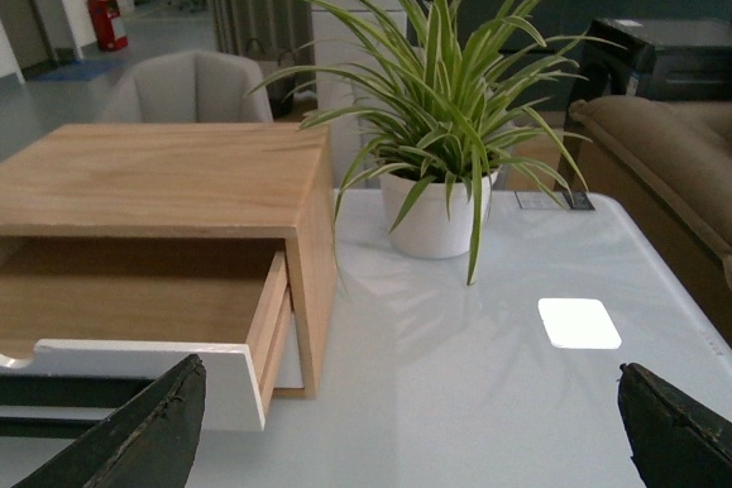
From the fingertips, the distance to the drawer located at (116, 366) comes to 28.2 centimetres.
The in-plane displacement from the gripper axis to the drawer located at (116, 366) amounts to 17.1 centimetres left and 14.7 centimetres down.
